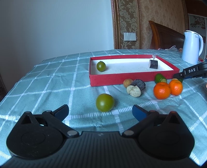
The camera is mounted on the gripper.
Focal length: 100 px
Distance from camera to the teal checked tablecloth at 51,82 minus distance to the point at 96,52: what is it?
-14.3 inches
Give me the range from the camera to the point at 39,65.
19.5 inches
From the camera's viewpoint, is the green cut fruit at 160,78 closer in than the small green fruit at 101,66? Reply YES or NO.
YES
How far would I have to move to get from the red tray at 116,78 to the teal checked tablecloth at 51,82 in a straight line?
8.2 inches
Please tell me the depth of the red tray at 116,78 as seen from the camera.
9.6 inches
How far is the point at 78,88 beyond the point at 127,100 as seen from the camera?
2.1 inches
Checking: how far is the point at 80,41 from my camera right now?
32.6 inches
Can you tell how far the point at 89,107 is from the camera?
7.4 inches
